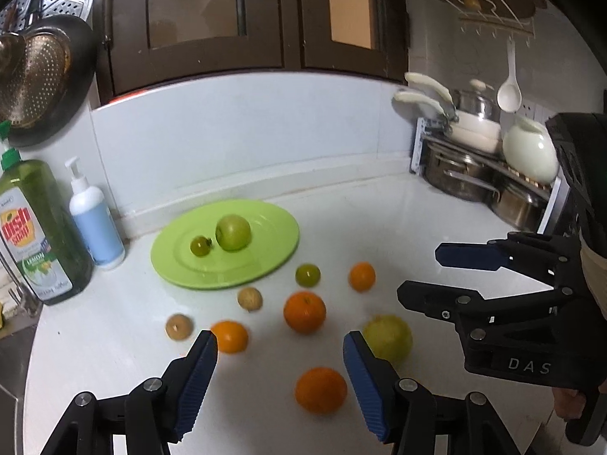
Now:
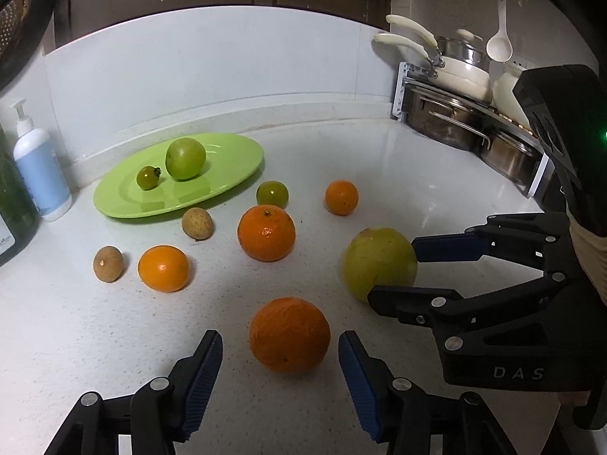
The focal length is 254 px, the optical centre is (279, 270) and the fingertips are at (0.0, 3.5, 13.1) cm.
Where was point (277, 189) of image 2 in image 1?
[312, 271]
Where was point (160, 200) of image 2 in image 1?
[214, 270]
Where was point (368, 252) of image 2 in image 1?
[379, 334]
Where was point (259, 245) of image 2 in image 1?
[300, 322]
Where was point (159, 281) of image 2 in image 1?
[226, 348]
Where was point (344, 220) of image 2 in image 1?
[365, 295]
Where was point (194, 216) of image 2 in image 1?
[248, 295]
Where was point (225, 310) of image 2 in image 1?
[275, 370]
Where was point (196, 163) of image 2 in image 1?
[243, 239]
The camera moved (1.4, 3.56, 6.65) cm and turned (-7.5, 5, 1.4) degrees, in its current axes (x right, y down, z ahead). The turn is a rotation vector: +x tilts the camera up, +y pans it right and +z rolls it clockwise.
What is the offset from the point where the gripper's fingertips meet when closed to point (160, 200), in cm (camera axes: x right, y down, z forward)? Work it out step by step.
Same point in image 1: (214, 270)
Lens distortion: too large to triangulate
Depth by eye ≈ 24.3 cm
Right of the camera ≈ -12.7 cm
Down from the camera ≈ -7.4 cm
Offset = (right, down, depth) - fingertips = (-12.7, -7.4, 24.3) - (0.0, 3.5, 13.1) = (-12.7, -10.9, 11.2) cm
Between the fingers? no
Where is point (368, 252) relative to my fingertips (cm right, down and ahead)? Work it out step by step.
Same point in image 1: (379, 334)
Lens distortion: too large to triangulate
Depth by eye ≈ 14.0 cm
Right of the camera ≈ 5.1 cm
Down from the camera ≈ -1.0 cm
Offset = (right, down, depth) - fingertips = (5.1, -1.0, 14.0) - (0.0, 3.5, 13.1) = (5.1, -4.5, 0.9) cm
Between the fingers? no
